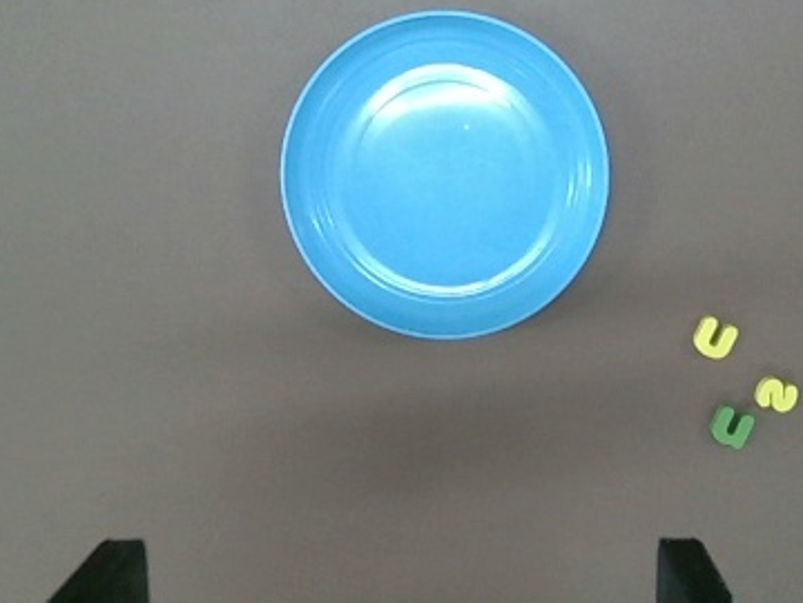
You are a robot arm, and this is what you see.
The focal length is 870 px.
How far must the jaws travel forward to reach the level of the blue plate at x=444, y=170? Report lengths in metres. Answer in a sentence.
The gripper's remaining advance to be level with the blue plate at x=444, y=170 is 0.383m.
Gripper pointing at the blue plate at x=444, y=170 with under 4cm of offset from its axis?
nope
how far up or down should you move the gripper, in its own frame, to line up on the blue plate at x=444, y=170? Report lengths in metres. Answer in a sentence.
The up/down move of the end effector in its own frame that lines it up with the blue plate at x=444, y=170 is 0.066m up.
